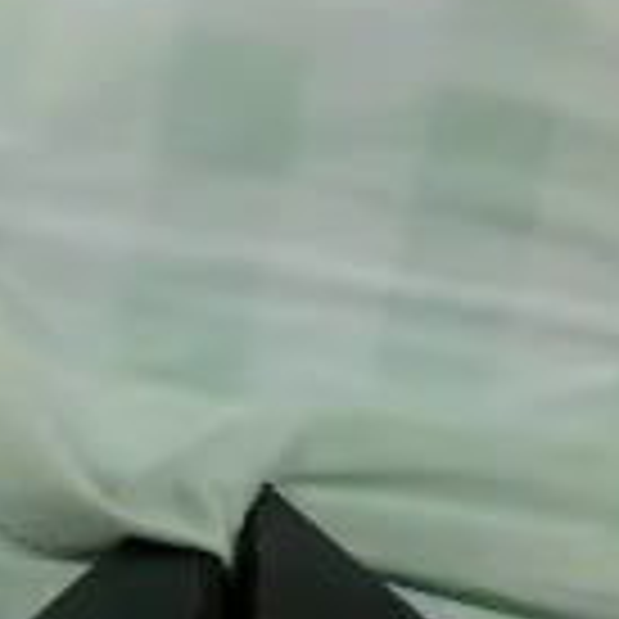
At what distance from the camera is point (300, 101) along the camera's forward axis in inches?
12.31

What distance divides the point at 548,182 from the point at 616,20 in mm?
51

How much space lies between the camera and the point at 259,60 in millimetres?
309

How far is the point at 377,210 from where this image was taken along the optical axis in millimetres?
320

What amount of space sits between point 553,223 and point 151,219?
4.72 inches

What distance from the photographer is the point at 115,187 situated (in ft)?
1.00

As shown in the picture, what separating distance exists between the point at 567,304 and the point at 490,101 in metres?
0.07

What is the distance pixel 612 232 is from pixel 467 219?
0.149 ft

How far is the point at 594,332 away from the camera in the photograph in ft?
1.10

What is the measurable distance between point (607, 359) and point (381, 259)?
0.253 feet

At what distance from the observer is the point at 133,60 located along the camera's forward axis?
302mm

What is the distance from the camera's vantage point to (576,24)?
1.069 ft

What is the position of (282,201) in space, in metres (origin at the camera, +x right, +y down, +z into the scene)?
(-0.008, -0.031, 0.314)

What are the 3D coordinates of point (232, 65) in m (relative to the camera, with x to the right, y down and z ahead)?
(-0.022, -0.069, 0.308)

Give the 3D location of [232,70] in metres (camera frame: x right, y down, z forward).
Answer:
(-0.022, -0.068, 0.308)

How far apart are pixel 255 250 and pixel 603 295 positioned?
0.11m

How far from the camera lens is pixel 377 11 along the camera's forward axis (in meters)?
0.31

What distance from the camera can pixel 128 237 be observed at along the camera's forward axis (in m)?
0.31
